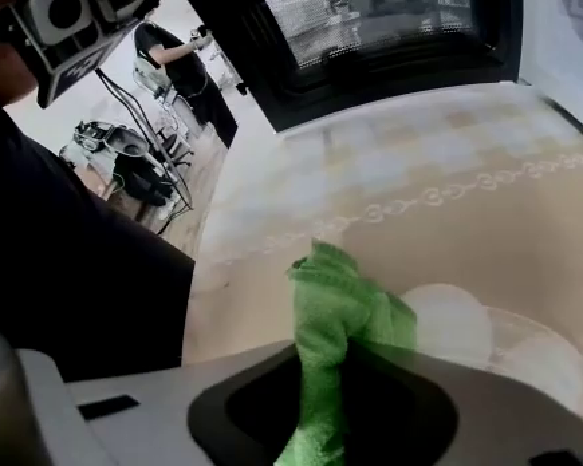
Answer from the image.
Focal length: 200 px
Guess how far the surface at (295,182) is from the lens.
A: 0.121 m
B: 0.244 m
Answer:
B
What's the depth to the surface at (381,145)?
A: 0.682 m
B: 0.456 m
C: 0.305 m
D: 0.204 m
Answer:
D
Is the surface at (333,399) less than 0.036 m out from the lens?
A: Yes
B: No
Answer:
B
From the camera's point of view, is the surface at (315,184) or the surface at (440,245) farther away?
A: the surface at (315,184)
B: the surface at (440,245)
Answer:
A
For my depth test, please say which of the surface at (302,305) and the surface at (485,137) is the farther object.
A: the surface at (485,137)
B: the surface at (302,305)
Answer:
A
